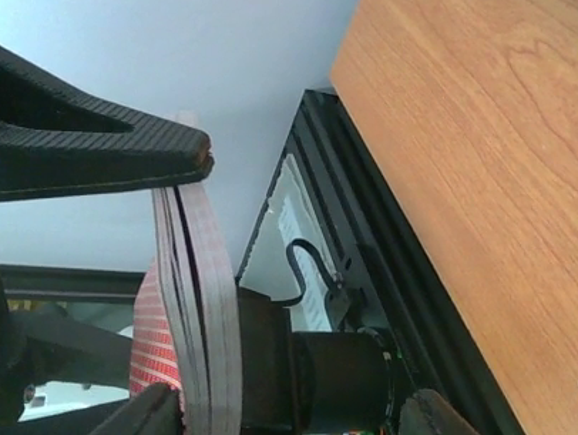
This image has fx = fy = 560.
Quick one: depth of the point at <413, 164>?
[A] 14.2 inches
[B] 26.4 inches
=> A
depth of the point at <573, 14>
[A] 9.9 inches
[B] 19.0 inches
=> A
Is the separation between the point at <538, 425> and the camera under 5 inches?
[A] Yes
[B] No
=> B
